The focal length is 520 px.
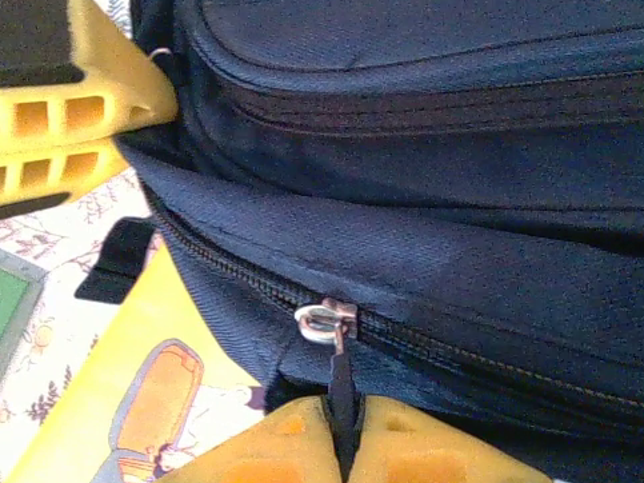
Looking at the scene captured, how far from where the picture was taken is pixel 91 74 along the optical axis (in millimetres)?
121

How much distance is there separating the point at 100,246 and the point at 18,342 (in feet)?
0.223

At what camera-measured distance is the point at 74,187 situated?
5.88 inches

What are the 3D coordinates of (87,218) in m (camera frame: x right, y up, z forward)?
(-0.127, 0.013, 0.284)

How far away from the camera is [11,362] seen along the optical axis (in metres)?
0.276

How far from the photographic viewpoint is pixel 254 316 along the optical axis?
142 millimetres

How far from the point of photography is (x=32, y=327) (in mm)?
277

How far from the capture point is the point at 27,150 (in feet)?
0.417

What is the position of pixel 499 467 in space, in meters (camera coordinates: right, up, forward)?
(0.023, -0.029, 0.067)

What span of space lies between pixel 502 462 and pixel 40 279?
11.01 inches

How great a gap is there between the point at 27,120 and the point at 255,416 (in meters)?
0.126

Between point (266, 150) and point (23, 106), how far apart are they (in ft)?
0.200

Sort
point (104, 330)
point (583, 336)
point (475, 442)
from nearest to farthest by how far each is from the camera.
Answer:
point (475, 442) → point (583, 336) → point (104, 330)

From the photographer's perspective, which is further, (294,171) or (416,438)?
(294,171)

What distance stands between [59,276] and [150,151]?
16.3 cm

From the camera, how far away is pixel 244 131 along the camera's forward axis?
152 millimetres

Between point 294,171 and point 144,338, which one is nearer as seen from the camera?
point 294,171

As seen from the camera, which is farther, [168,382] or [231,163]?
[168,382]

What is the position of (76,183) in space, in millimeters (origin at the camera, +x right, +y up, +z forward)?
(-70, 17, 149)

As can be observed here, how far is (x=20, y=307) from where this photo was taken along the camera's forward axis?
10.70 inches

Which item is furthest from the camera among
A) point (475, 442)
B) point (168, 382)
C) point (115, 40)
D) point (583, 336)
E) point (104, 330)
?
point (104, 330)

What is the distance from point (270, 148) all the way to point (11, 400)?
0.214 m

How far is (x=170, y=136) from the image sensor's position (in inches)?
6.20
